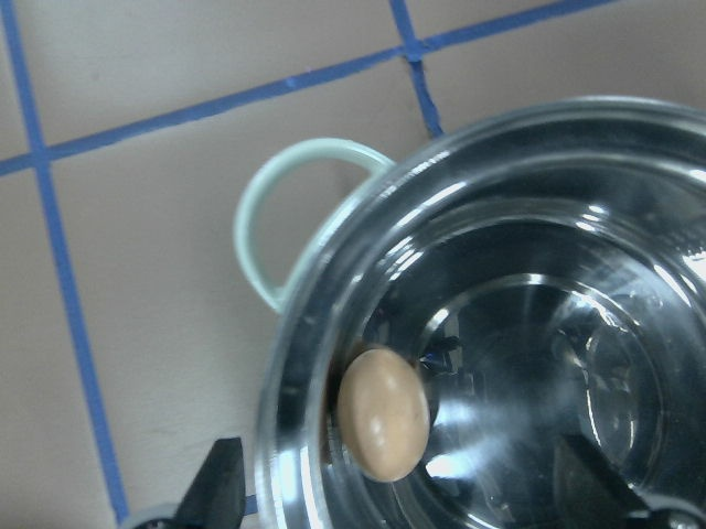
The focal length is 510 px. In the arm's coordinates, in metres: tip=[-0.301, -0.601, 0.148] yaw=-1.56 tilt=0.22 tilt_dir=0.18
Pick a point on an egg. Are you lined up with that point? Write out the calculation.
Egg: pixel (381, 407)
Going straight down, the gripper lands at: (389, 411)
Gap right in the image: about -0.004 m
Gap up in the image: about 0.002 m
Image right, in the arm's axes = (cos(yaw), sin(yaw)) = (cos(-1.56), sin(-1.56)) = (0.011, -1.000)
Image up, in the arm's axes = (-sin(yaw), cos(yaw)) = (1.000, 0.011)
Move = gap right * image right + gap up * image up = -0.004 * (0.011, -1.000) + 0.002 * (1.000, 0.011) = (0.002, 0.004) m
Goal = tip + move = (-0.301, -0.601) + (0.002, 0.004) = (-0.299, -0.597) m
Distance to move = sqrt(0.002^2 + 0.004^2) = 0.004 m
Lined up (within 0.02 m)? 0.004 < 0.02, so yes
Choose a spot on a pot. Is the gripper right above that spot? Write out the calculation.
Pot: pixel (525, 258)
Going straight down, the gripper lands at: (389, 411)
Gap right in the image: about 0.073 m
Gap up in the image: about 0.073 m
Image right, in the arm's axes = (cos(yaw), sin(yaw)) = (cos(-1.56), sin(-1.56)) = (0.011, -1.000)
Image up, in the arm's axes = (-sin(yaw), cos(yaw)) = (1.000, 0.011)
Move = gap right * image right + gap up * image up = 0.073 * (0.011, -1.000) + 0.073 * (1.000, 0.011) = (0.074, -0.072) m
Goal = tip + move = (-0.301, -0.601) + (0.074, -0.072) = (-0.227, -0.673) m
Distance to move = sqrt(0.074^2 + (-0.072)^2) = 0.103 m
Lined up (within 0.02 m)? 0.103 >= 0.02, so no
